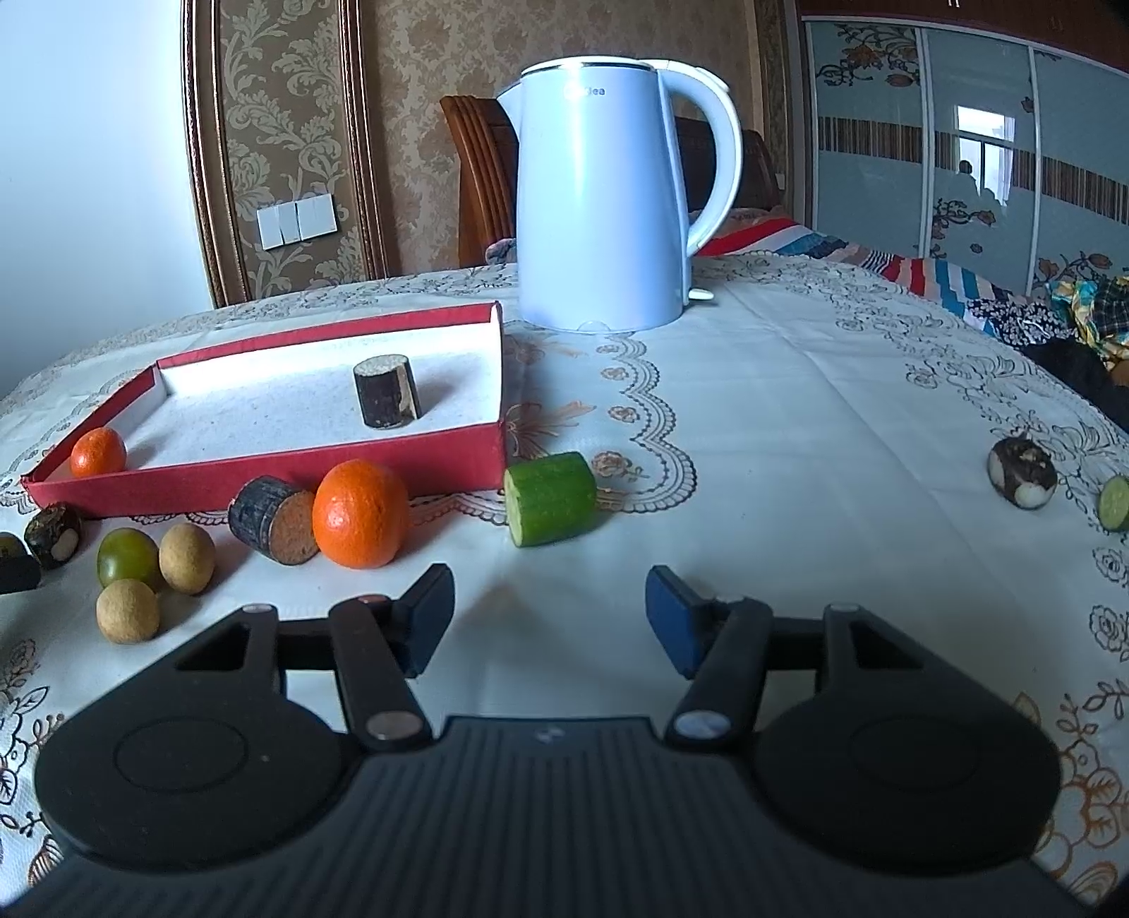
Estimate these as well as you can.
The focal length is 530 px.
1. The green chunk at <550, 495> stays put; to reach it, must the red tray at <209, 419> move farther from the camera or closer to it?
closer
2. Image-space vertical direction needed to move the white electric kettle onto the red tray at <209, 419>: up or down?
down
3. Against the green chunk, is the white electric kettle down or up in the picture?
up
